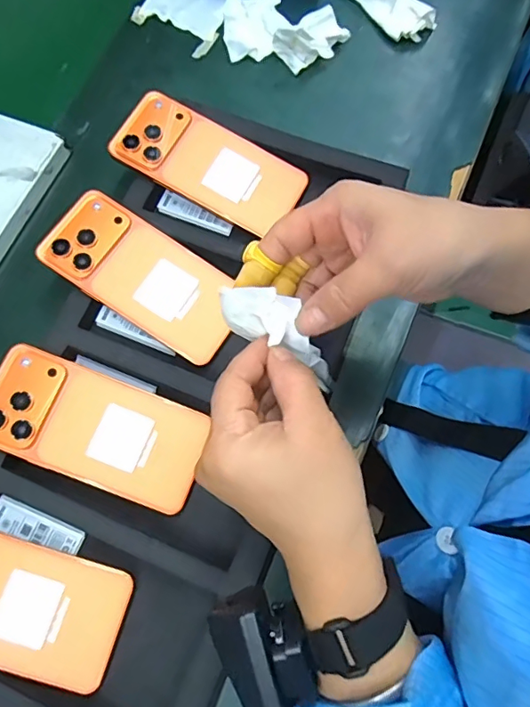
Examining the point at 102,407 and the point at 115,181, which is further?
the point at 115,181

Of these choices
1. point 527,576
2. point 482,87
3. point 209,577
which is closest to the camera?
point 527,576

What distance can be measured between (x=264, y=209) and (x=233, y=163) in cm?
5.1

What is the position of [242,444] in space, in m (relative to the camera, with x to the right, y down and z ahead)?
(-0.011, 0.044, 0.242)

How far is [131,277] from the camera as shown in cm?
40.2

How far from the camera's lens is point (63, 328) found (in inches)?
15.61

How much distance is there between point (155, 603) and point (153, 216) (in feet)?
0.975

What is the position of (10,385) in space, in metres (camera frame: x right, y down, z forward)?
(-0.185, 0.023, 0.365)

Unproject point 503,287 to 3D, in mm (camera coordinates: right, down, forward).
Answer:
(133, -37, 279)

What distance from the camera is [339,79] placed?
0.503m

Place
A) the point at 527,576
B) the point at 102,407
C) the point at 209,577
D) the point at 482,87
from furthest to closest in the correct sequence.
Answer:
1. the point at 482,87
2. the point at 102,407
3. the point at 209,577
4. the point at 527,576

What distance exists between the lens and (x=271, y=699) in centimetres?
24.9

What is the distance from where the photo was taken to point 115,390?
37.6 cm

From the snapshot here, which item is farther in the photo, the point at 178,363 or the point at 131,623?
the point at 178,363

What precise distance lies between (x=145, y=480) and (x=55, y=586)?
89 mm

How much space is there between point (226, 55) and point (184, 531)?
0.461m

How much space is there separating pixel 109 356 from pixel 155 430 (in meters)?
0.069

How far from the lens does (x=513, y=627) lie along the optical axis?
0.208m

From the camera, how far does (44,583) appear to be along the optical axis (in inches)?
13.34

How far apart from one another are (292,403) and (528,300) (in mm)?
153

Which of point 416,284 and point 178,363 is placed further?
point 178,363

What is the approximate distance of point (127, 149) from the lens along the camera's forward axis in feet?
1.397

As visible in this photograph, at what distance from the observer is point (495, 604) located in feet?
0.719
